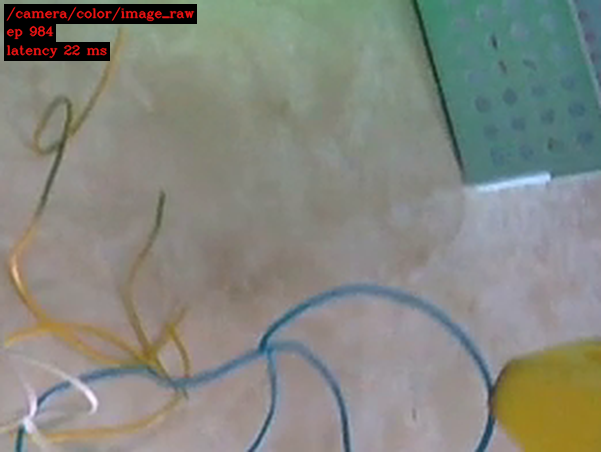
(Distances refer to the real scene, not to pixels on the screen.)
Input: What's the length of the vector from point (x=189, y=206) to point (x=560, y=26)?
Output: 0.228 m
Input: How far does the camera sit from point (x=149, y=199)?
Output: 0.328 m
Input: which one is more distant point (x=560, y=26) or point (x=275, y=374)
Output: point (x=560, y=26)
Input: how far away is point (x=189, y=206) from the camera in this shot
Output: 0.344 m
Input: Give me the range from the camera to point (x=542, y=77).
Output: 0.479 m
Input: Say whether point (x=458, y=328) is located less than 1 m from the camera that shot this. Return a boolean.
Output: true
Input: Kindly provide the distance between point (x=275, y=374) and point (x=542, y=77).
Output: 0.218 m
